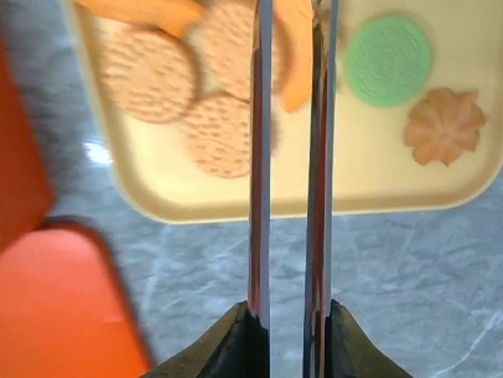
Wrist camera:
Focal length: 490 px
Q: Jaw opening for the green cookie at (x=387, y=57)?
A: 45 mm.
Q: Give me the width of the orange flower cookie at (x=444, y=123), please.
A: 39 mm.
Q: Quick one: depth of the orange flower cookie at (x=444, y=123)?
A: 262 mm.
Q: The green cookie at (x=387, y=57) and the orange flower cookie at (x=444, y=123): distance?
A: 47 mm.
